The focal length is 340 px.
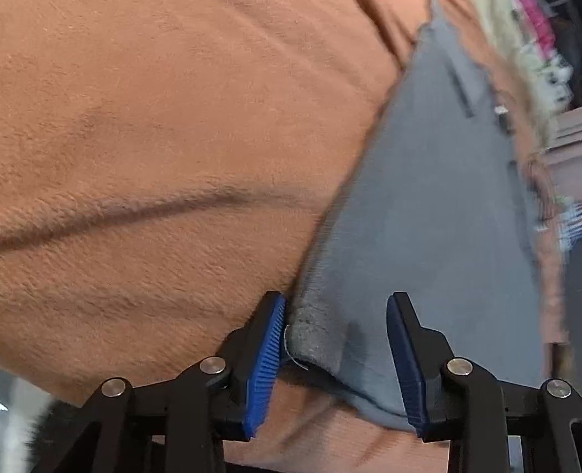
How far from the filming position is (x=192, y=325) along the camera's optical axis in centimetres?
10.3

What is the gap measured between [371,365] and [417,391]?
0.234 feet

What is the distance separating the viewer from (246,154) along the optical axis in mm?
129

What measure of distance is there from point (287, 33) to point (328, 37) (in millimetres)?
39

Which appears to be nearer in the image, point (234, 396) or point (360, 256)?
point (234, 396)

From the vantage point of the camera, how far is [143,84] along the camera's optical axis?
0.102 metres

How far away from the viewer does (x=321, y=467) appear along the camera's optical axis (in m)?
0.123

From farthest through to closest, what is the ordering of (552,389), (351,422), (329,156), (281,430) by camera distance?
(329,156) > (351,422) > (281,430) > (552,389)

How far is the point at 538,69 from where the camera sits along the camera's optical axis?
1219mm

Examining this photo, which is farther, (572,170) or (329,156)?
(572,170)

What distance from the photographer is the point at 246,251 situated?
0.122m

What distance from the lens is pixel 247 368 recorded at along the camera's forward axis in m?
0.081

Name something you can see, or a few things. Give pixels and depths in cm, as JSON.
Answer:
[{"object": "orange-brown fleece blanket", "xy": [110, 104], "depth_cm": 9.3}, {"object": "grey polo shirt", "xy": [420, 216], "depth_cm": 20.8}]

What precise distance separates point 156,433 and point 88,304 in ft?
0.127

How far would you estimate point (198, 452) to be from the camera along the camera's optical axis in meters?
0.055

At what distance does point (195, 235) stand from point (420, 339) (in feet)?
0.250

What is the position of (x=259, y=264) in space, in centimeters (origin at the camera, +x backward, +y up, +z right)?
(-12.5, -1.0, -1.2)

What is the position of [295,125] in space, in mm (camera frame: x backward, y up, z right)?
(-151, 51, 1)
